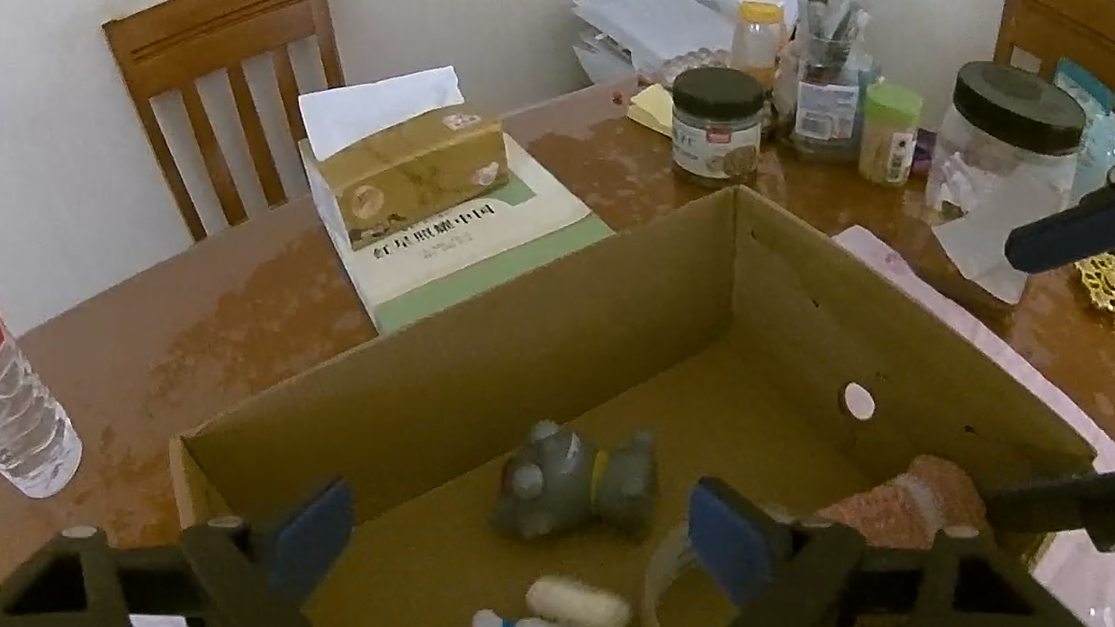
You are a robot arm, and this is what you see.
Suppose you tipped the photo onto its side so its top edge faced right. Which of the book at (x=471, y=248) or the grey toy animal would sit nearer the right edge?
the book
Which fits the blank to make this false, closer to or farther from: 'the grey toy animal is ___ the camera than the book'?
farther from
In a top-to-bottom list of what's in the photo, would the book be placed ahead of the grey toy animal?
yes
